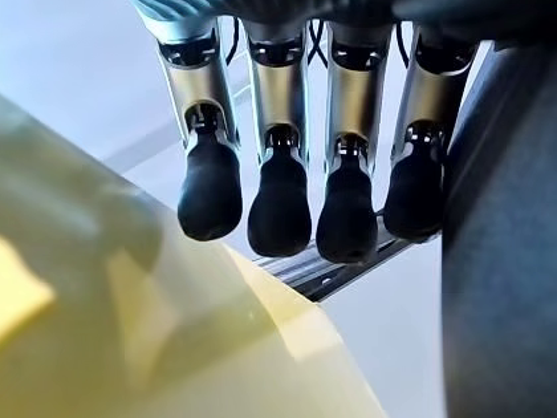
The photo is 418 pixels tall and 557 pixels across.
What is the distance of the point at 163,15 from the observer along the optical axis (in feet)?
0.298

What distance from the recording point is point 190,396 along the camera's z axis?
0.437 feet

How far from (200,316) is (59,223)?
53 millimetres

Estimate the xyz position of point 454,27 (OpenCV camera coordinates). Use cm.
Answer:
(2.7, -2.8, 6.5)

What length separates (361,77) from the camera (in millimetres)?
109

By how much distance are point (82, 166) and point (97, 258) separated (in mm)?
36

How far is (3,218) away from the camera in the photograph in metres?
0.120

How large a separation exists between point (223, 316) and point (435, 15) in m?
0.122

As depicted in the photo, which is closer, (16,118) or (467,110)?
(467,110)

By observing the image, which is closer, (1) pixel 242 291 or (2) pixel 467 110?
(2) pixel 467 110

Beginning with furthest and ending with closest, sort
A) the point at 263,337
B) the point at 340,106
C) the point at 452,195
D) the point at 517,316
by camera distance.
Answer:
the point at 263,337
the point at 340,106
the point at 452,195
the point at 517,316

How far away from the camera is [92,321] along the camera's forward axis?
0.116 metres

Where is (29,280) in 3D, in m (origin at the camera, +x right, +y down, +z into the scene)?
(-0.065, 0.019, 0.113)

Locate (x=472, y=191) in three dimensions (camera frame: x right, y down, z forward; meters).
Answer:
(0.033, -0.003, 0.069)

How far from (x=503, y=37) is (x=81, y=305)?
0.378 ft

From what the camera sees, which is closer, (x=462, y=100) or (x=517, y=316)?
(x=517, y=316)

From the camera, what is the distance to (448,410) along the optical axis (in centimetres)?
6.6

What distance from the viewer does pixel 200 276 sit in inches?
5.99

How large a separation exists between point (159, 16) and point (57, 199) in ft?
0.235

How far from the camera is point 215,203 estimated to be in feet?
0.346

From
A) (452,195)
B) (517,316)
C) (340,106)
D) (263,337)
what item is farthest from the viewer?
(263,337)

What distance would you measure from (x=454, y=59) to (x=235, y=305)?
11.3 cm

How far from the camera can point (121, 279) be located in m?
0.127
